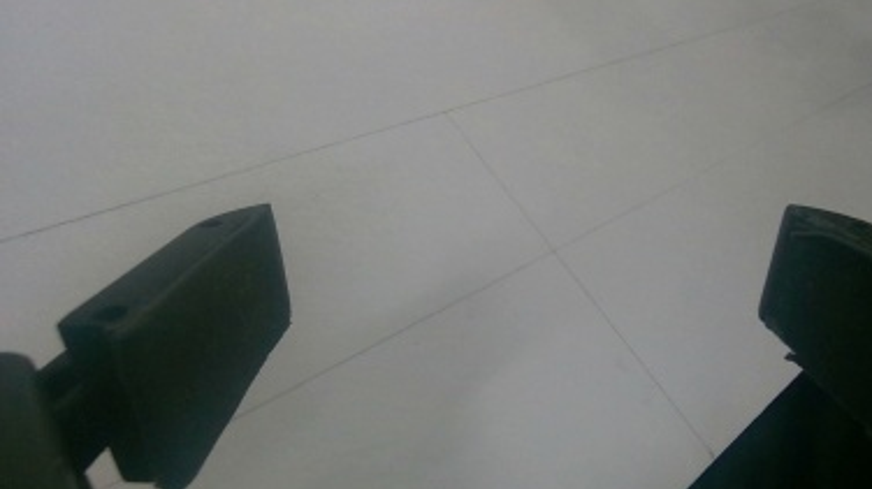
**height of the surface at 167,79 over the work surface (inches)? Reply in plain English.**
Its height is 0.0 inches.

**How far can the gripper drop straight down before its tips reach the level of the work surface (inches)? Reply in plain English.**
The drop is 3.6 inches.

